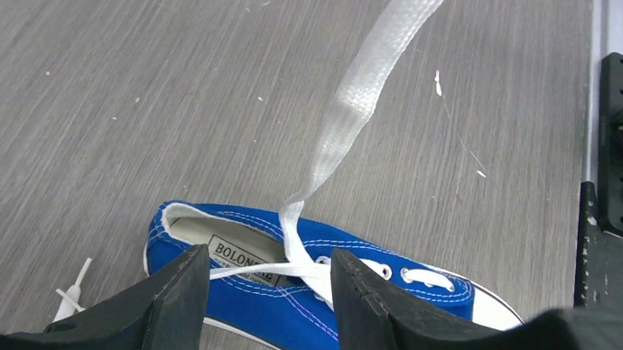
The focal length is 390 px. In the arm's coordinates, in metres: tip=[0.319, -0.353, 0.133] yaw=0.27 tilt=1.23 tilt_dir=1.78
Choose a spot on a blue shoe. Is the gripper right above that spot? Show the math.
Blue shoe: pixel (263, 305)
Where the gripper would land: (250, 281)
Gap right in the picture ≈ 0.008 m
Gap up in the picture ≈ -0.012 m
Picture right, in the arm's axes = (cos(yaw), sin(yaw)) = (cos(0.27), sin(0.27)) = (0.964, 0.267)
Picture up, in the arm's axes = (-sin(yaw), cos(yaw)) = (-0.267, 0.964)
Move = gap right × picture right + gap up × picture up = 0.008 × (0.964, 0.267) + (-0.012) × (-0.267, 0.964) = (0.011, -0.009) m
Goal = tip + move = (0.319, -0.353) + (0.011, -0.009) = (0.330, -0.362) m
Length of the move = √(0.011² + (-0.009)²) = 0.014 m
Lined up (within 0.02 m)? 0.014 < 0.02, so yes
